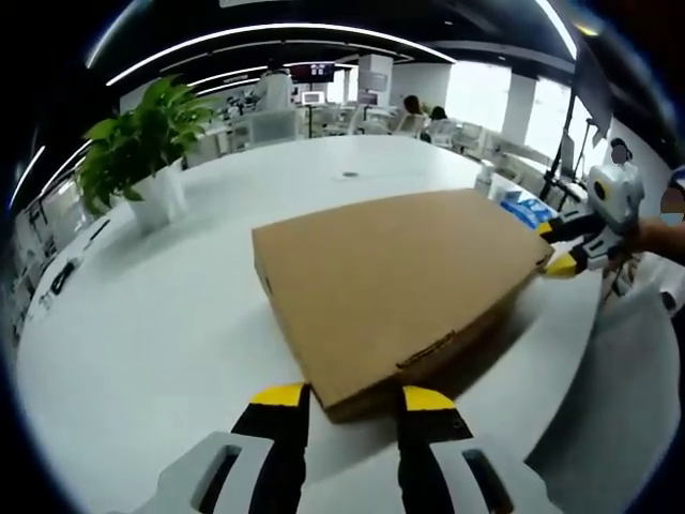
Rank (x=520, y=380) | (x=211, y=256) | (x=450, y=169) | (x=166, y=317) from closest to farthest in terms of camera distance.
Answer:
(x=520, y=380) → (x=166, y=317) → (x=211, y=256) → (x=450, y=169)

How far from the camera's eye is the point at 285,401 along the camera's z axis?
0.086m

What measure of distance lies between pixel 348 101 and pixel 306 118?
3131mm

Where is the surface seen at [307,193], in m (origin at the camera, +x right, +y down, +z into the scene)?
(-0.098, -0.184, 0.441)

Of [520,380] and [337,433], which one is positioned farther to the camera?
[520,380]

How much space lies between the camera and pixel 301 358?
10.3cm

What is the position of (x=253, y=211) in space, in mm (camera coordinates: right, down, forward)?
(-194, -134, 387)

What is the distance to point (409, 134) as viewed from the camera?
2.410 m

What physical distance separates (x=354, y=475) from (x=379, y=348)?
118 millimetres

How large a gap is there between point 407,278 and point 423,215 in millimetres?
88

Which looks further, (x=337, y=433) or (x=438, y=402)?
(x=337, y=433)

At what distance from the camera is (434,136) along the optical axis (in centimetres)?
279.2

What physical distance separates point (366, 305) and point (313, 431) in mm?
117

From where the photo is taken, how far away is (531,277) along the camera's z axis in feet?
0.555

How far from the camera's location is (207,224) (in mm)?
359

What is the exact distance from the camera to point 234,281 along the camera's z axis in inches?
10.26

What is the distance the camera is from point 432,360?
12.4 centimetres
